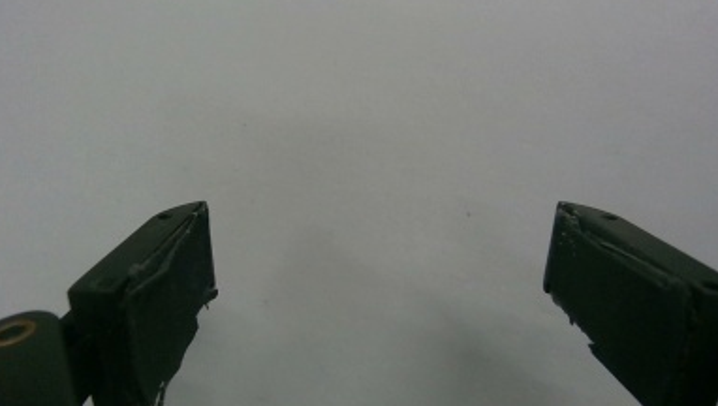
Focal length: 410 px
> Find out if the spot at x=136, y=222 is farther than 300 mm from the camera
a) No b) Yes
a) No
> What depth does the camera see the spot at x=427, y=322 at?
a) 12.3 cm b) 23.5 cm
a) 12.3 cm
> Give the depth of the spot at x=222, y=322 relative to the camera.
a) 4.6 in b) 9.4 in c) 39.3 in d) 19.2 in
a) 4.6 in
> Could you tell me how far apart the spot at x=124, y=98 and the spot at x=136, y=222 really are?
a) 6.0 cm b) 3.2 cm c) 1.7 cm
a) 6.0 cm
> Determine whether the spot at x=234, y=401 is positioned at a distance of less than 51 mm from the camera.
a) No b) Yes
a) No
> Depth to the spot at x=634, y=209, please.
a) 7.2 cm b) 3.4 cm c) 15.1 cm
c) 15.1 cm
